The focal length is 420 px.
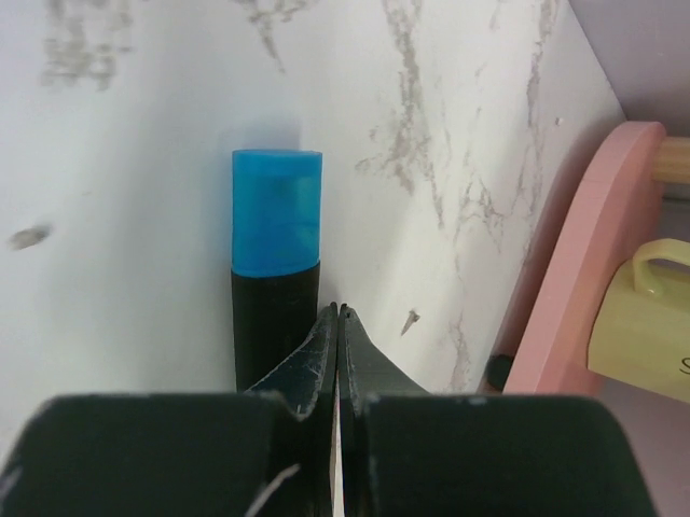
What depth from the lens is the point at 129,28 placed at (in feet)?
0.300

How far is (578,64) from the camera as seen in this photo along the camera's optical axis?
0.775 feet

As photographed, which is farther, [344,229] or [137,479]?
[344,229]

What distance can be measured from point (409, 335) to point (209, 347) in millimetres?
96

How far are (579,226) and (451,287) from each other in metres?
0.085

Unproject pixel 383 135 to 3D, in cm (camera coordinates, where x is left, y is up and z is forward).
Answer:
(-1.4, 4.4, 15.0)

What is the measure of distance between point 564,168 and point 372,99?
17.1cm

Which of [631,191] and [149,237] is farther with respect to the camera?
[631,191]

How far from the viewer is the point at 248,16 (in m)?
0.108

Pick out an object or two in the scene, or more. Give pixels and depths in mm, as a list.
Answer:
- yellow mug (647, 323): 255 mm
- blue-capped dark marker (277, 232): 112 mm

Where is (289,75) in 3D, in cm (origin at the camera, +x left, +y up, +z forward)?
(1.5, 5.2, 12.0)

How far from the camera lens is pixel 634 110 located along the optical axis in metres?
0.293

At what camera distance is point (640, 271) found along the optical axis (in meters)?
0.252

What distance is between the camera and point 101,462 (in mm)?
31

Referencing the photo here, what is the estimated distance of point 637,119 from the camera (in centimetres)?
30.2

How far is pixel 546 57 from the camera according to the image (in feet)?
0.691

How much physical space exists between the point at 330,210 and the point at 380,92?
1.74 inches

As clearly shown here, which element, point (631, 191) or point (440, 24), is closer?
point (440, 24)
